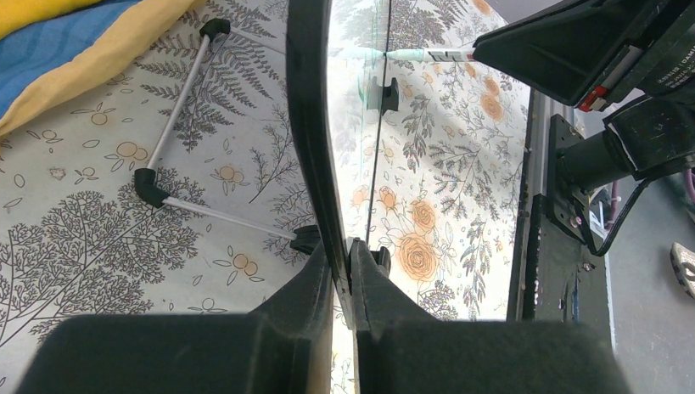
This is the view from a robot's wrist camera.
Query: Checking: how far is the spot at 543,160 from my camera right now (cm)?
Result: 46 cm
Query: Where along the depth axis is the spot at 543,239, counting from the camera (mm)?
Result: 400 mm
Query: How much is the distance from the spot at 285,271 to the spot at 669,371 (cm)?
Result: 49 cm
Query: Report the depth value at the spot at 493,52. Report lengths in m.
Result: 0.27 m
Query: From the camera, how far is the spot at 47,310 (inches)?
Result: 7 in
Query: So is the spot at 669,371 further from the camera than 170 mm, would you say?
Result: Yes
